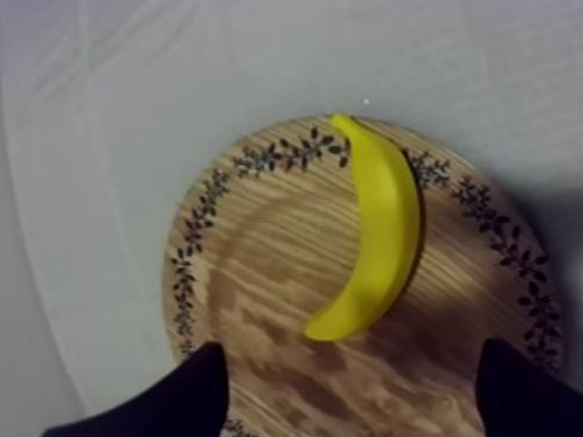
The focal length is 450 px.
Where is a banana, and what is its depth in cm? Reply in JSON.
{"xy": [388, 199], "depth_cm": 25.9}
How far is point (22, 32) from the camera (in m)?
0.426
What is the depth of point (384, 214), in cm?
26.3
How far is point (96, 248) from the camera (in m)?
0.428
